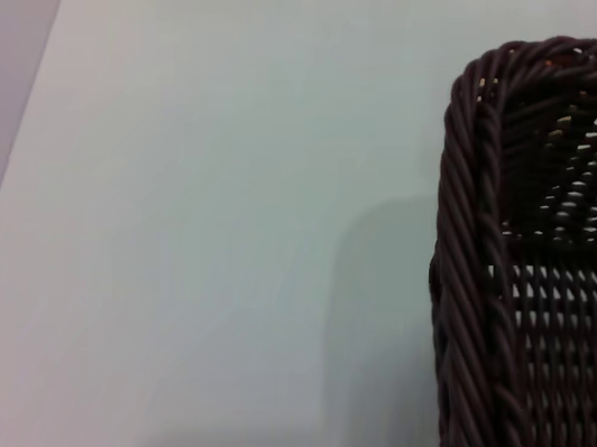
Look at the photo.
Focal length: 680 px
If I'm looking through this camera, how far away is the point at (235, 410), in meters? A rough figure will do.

0.38m

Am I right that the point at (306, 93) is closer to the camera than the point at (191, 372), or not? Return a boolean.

false

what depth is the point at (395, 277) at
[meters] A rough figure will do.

0.42m

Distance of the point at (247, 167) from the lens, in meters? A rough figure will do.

0.45m

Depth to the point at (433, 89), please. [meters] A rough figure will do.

0.48m

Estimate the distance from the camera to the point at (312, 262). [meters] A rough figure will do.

0.42m

